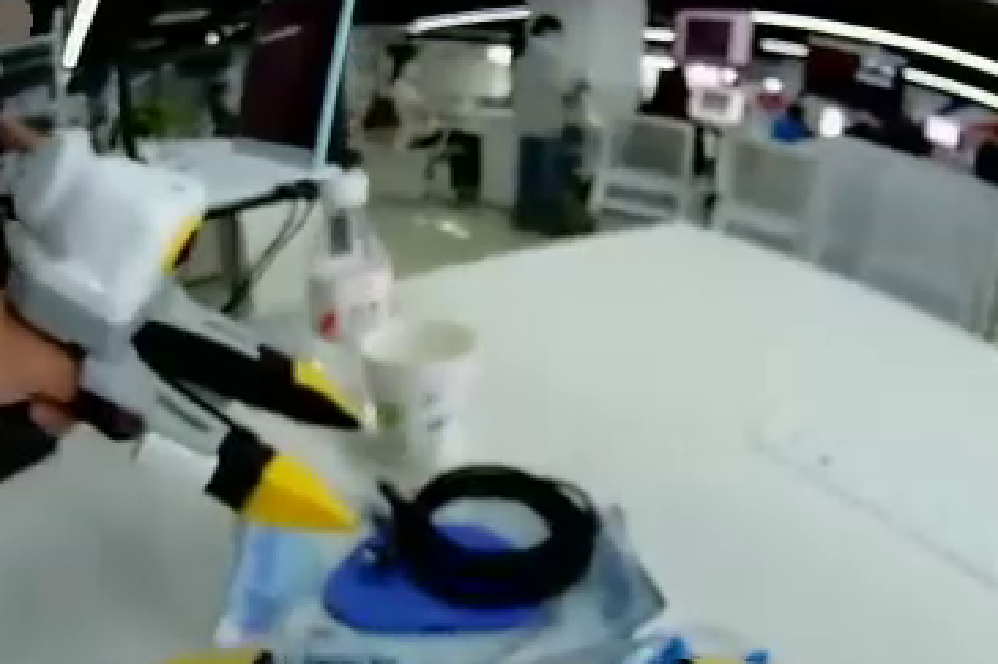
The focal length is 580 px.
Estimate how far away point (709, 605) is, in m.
0.278
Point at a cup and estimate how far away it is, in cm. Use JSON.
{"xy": [422, 422], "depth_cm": 35.3}
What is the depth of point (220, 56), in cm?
444.7
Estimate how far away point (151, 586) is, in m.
0.281
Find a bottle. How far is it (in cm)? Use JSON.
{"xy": [348, 271], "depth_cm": 37.7}
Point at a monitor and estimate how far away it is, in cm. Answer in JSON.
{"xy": [302, 25], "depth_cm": 54.8}
